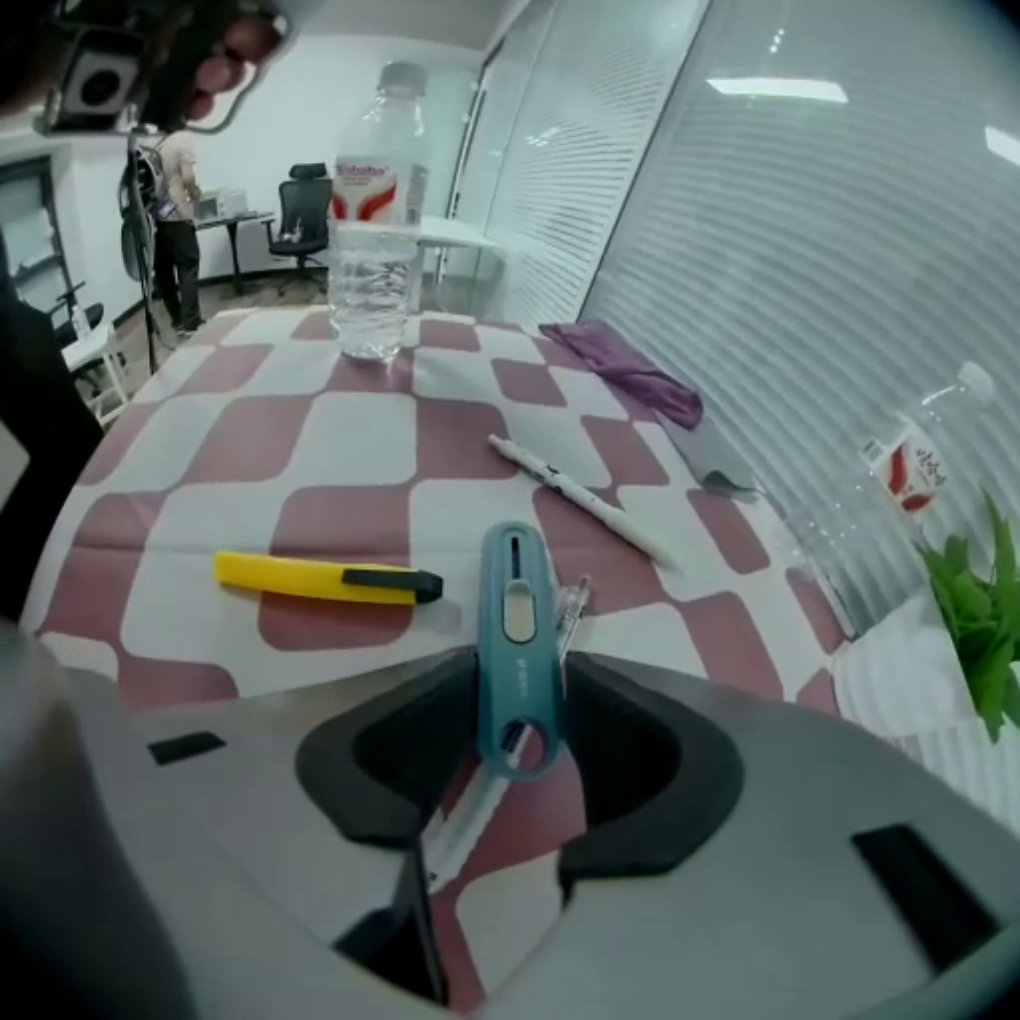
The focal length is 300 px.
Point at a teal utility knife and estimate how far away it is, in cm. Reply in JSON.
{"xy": [518, 600], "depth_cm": 12.0}
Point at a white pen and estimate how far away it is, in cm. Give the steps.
Location: (578, 497)
Opposite edges: (492, 435), (676, 562)
Apparent size = √((676 - 492)² + (562 - 435)²) = 224 px
Physical size ≈ 14.3 cm
Distance from the camera = focal length × physical size / apparent size = 300 × 14.3 / 224 = 19.2 cm
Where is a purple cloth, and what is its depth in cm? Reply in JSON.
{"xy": [628, 369], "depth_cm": 31.9}
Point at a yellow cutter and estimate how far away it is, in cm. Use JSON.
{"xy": [319, 580], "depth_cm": 10.4}
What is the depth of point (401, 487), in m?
0.16
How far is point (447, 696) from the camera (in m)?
0.08
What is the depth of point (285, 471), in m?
0.14
